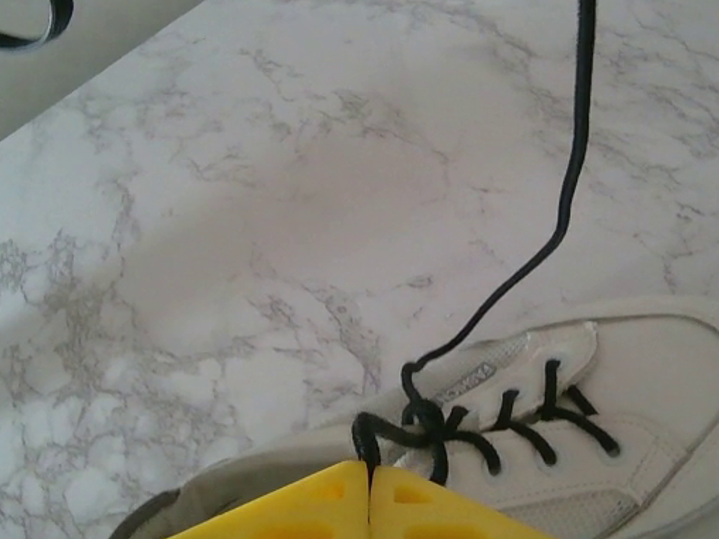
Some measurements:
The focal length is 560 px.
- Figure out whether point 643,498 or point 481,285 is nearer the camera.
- point 643,498
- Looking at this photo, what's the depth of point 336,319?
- 296 mm
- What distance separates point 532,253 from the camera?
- 285 mm
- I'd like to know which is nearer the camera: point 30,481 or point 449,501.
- point 449,501
